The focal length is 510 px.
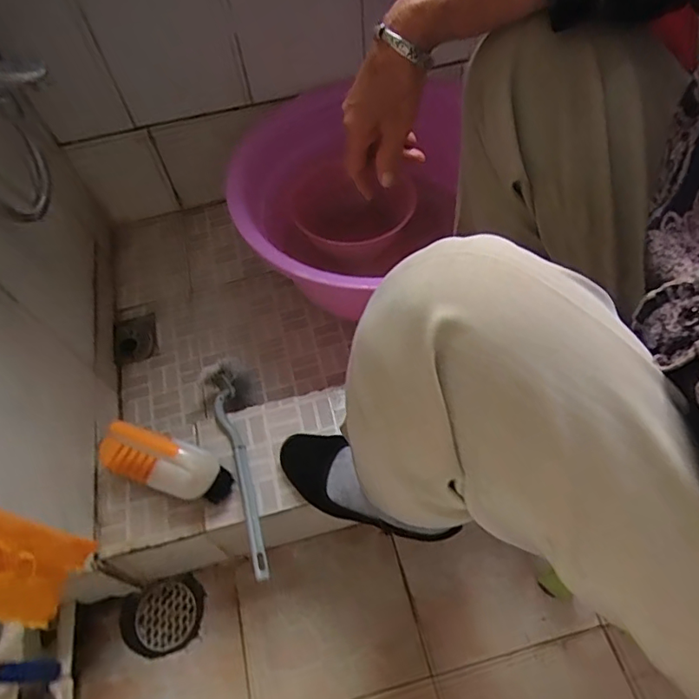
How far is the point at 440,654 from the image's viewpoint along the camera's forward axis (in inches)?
27.92

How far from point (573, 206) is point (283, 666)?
686mm

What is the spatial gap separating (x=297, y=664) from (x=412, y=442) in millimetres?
583

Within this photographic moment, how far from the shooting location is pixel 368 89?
1.368ft

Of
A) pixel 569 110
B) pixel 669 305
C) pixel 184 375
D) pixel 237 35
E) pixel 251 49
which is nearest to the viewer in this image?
pixel 669 305

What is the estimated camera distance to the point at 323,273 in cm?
68.1

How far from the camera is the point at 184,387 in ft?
2.696

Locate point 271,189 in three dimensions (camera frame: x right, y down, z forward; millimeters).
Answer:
(-131, -267, 853)

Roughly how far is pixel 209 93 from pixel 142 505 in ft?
2.067

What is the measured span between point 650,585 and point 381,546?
1.804ft

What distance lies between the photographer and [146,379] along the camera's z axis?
2.763 ft

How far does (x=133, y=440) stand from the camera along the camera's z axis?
61.9cm

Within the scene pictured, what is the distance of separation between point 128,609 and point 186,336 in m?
0.428

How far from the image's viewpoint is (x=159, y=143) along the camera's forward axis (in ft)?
3.087

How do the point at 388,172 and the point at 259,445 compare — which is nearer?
the point at 388,172

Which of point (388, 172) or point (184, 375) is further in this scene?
point (184, 375)

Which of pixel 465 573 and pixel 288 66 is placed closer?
pixel 465 573

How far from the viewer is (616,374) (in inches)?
9.85

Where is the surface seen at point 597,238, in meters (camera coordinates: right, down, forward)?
(0.207, -0.093, 0.428)

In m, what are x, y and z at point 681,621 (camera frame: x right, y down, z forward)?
(0.180, 0.148, 0.278)

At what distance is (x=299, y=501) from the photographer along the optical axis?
66.7cm

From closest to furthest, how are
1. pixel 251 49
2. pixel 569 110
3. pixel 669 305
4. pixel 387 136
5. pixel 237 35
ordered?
pixel 669 305 → pixel 569 110 → pixel 387 136 → pixel 237 35 → pixel 251 49

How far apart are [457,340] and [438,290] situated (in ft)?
0.093
